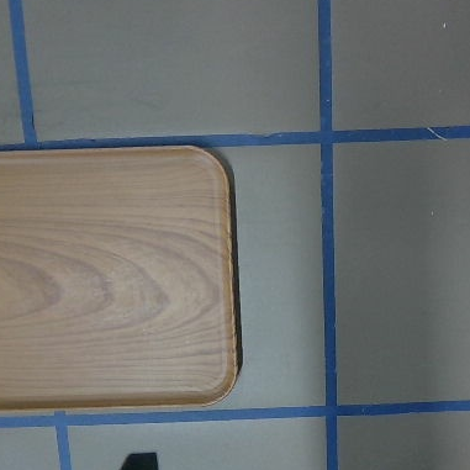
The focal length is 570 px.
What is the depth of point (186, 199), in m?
0.478
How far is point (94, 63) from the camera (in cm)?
46.0
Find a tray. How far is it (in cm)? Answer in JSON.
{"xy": [61, 279], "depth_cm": 48.9}
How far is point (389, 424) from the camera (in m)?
0.516
